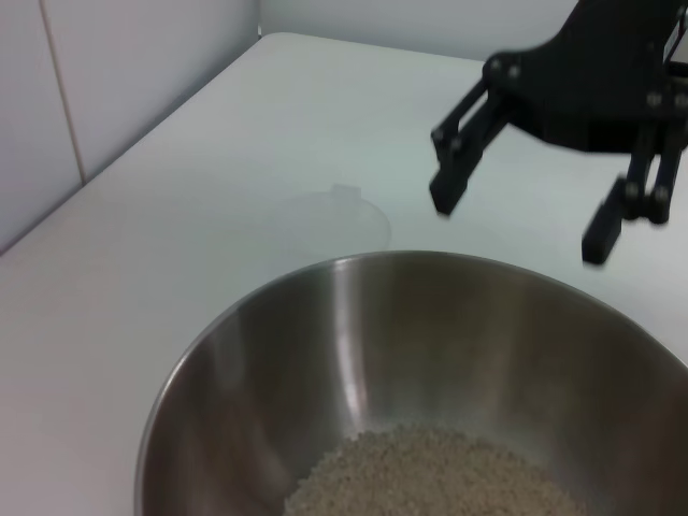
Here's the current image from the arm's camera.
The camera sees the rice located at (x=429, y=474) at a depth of 324 millimeters.
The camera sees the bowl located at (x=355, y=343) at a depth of 328 millimeters.
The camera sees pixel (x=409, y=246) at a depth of 467 millimeters.
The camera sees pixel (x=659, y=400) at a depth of 282 millimeters.
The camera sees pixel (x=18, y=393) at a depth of 359 millimeters.
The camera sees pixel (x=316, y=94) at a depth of 654 millimeters.
